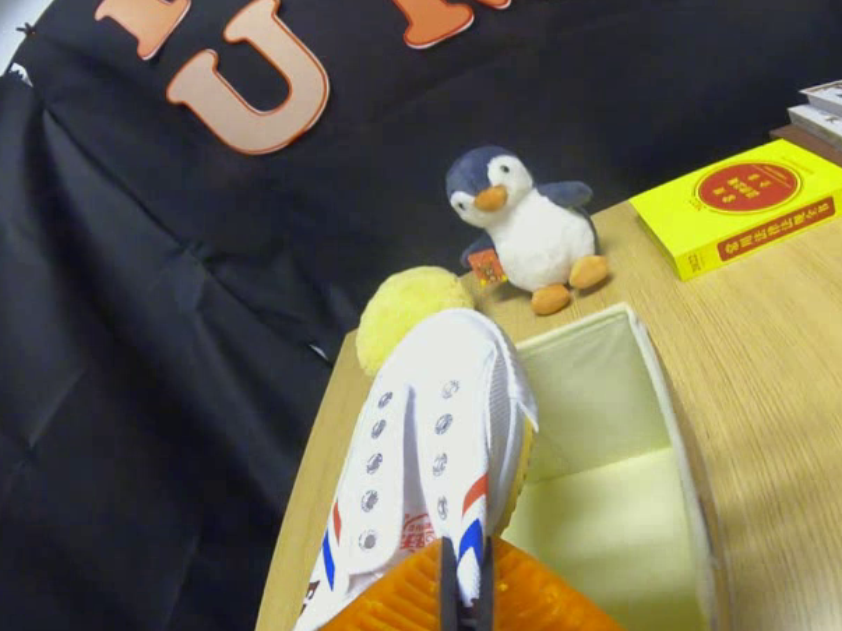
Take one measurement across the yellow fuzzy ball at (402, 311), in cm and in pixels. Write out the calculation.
Real span ≈ 15.1 cm
Edges: (356, 343), (455, 276)
Span in the image = √((455 − 356)² + (343 − 276)²) = 120 px
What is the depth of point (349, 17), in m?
0.514
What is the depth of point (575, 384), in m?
0.278
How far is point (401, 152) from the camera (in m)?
0.704
